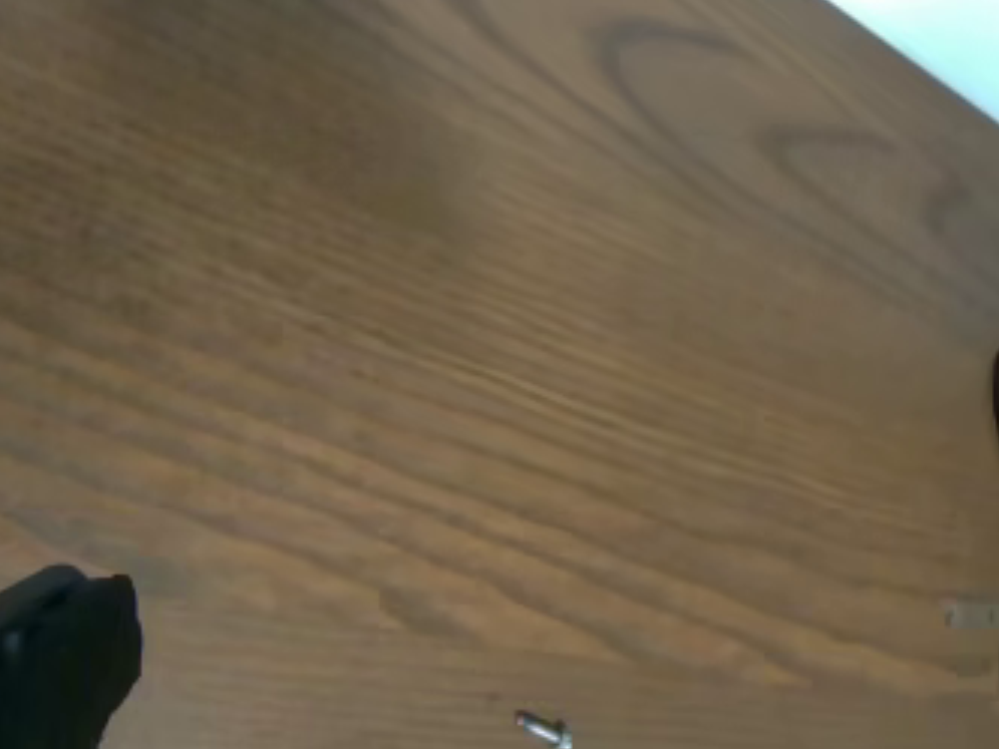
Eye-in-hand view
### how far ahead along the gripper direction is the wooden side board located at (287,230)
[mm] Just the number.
223

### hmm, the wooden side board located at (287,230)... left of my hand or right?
left

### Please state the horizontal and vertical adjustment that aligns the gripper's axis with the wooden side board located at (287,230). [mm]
95 to the left / 53 down

